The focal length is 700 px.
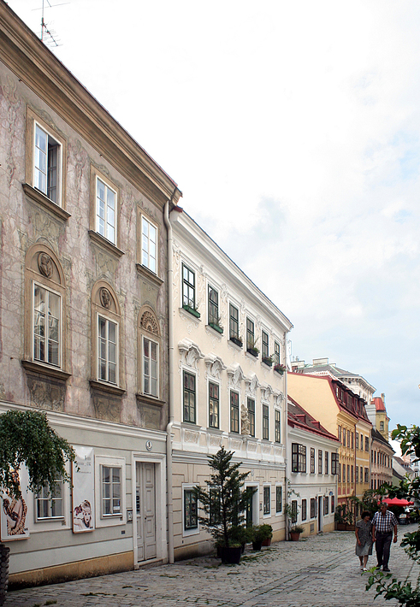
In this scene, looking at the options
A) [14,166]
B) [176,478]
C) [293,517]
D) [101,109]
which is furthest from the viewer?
[293,517]

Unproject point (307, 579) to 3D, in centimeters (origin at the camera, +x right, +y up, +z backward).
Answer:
(224, -633, -1611)

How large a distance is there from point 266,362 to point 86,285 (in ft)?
54.2

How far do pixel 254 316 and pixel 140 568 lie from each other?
14461 mm

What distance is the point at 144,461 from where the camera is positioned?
56.6 feet

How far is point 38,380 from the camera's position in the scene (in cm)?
1264

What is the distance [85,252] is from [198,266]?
308 inches

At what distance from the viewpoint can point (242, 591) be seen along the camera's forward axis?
44.6ft

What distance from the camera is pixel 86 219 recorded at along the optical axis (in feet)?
49.4

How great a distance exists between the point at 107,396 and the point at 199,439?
667 centimetres

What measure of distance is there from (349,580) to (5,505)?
849cm

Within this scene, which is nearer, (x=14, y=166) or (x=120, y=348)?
(x=14, y=166)

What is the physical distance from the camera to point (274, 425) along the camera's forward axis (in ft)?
103

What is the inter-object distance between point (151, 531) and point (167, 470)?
1.61 metres

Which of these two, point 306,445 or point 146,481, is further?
point 306,445

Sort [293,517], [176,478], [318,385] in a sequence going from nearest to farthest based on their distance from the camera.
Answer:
1. [176,478]
2. [293,517]
3. [318,385]

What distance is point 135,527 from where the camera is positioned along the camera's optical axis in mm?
16375

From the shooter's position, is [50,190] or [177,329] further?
[177,329]

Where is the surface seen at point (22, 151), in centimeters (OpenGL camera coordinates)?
(-340, 275, -1273)

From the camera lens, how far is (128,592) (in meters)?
12.5

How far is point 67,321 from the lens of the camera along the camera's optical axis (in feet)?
45.4

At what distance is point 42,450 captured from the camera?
9.48 m

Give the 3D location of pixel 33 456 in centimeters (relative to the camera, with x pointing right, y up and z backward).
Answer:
(-237, -205, -943)
